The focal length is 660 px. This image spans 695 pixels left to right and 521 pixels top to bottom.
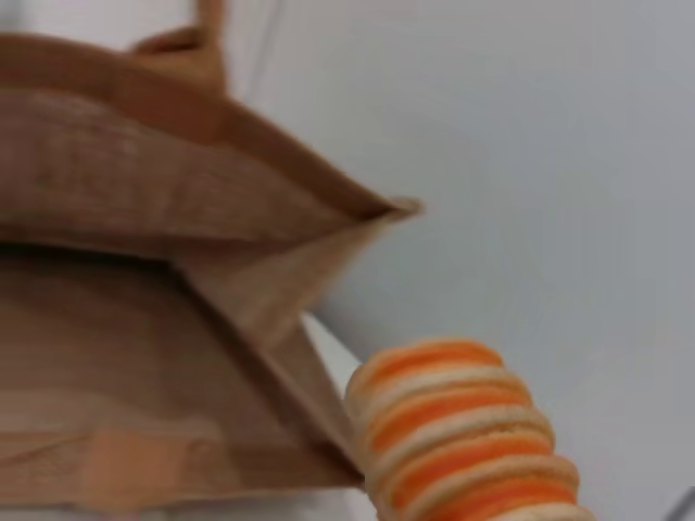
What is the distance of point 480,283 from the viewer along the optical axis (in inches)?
16.98

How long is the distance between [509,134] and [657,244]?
108 millimetres

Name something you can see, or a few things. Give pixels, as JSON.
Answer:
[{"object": "bread", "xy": [467, 429]}]

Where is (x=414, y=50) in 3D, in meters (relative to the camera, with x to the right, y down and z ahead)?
(0.040, -0.141, 0.441)

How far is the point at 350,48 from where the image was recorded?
1.553 feet

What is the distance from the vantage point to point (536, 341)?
0.41 meters

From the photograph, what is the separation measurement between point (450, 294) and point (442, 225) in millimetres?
48

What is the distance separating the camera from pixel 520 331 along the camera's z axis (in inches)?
16.42

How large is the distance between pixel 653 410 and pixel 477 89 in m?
0.22

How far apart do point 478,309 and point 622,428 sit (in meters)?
0.11

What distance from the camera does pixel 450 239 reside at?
441 millimetres

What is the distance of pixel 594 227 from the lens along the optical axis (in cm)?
37.7

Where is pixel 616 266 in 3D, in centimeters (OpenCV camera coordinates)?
(14.7, 0.2, 37.2)

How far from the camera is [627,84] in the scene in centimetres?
35.8

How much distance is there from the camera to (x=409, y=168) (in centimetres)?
45.4
